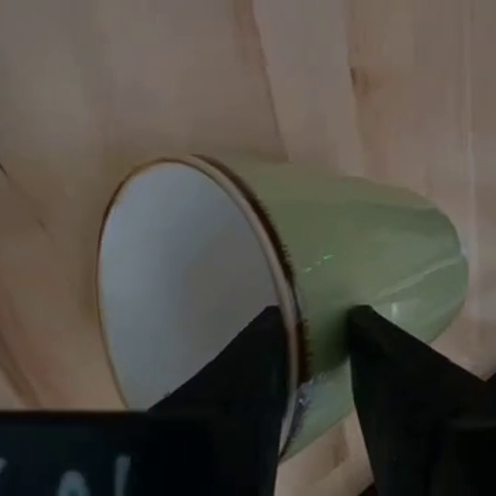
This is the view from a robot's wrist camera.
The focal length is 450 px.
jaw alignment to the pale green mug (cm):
1 to the left and 2 up
